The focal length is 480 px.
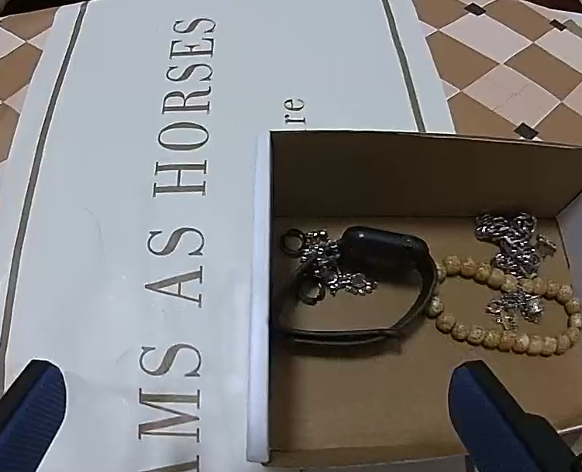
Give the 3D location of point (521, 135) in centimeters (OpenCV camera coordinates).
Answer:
(14.7, -6.2, 27.1)

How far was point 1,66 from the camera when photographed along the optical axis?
27.5cm

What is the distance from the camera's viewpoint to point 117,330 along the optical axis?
20.9 centimetres

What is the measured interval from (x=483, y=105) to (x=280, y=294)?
18.1 centimetres

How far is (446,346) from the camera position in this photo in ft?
0.70

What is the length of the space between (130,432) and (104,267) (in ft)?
0.27

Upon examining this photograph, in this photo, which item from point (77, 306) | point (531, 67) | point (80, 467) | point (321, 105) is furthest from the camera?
point (531, 67)

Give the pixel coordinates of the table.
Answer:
(111, 243)

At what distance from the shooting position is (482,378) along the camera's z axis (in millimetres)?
101

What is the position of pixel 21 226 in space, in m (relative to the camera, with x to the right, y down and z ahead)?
(-0.144, -0.005, 0.227)

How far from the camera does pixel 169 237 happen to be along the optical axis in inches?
9.07

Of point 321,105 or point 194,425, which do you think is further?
point 321,105

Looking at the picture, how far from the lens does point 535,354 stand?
0.695 feet

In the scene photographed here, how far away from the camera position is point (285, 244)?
22.8 centimetres

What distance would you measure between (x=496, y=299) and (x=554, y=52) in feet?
0.72

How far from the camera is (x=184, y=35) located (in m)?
0.29

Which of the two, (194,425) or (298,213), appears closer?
(194,425)

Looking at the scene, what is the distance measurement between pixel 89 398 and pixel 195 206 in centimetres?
10.9
